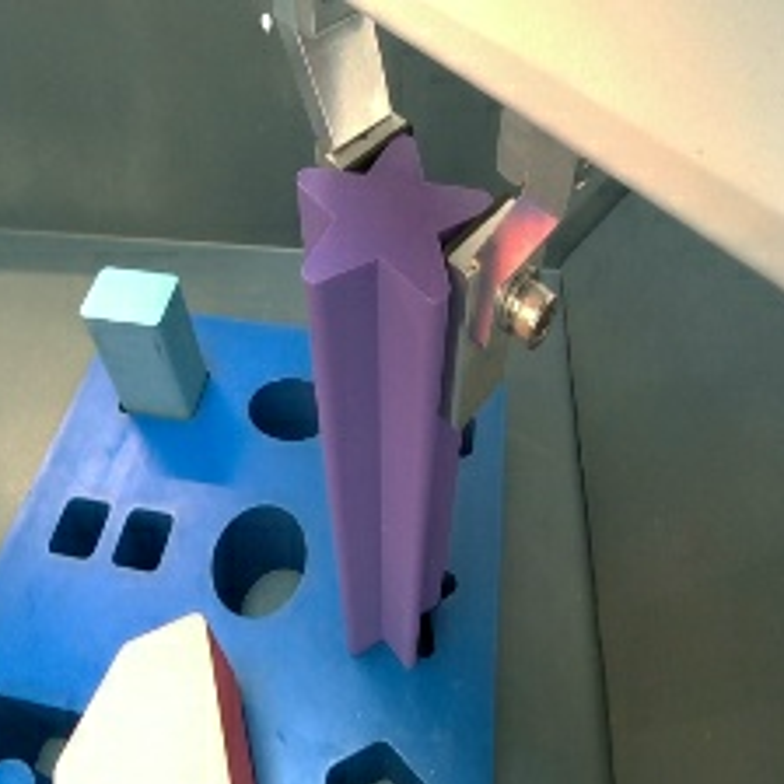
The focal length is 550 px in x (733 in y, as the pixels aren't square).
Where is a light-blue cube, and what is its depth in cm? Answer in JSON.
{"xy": [138, 341], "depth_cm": 25.2}
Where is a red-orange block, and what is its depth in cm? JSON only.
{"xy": [166, 743], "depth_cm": 16.3}
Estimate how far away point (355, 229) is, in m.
0.119
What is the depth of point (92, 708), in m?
0.168
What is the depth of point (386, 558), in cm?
18.5
